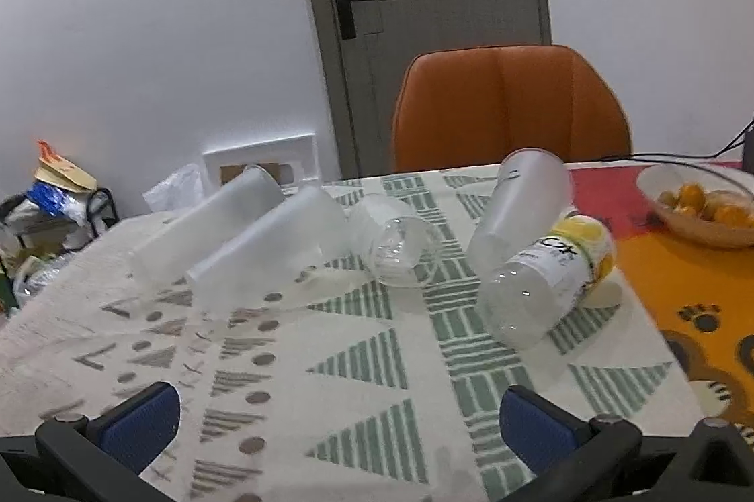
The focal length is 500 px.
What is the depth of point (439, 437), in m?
0.293
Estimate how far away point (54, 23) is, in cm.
166.2
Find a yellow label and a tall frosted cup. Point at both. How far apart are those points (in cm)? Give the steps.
Yellow label: pixel (544, 274), depth ~ 33.1 cm
Tall frosted cup: pixel (202, 234), depth ~ 53.0 cm
Gap across the image ~ 29.3 cm
Depth gap = 53.0 - 33.1 = 19.9 cm
Total distance = sqrt(gap across the image**2 + depth gap**2) = sqrt(29.3**2 + 19.9**2) = 35.4 cm
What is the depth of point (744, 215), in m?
0.394
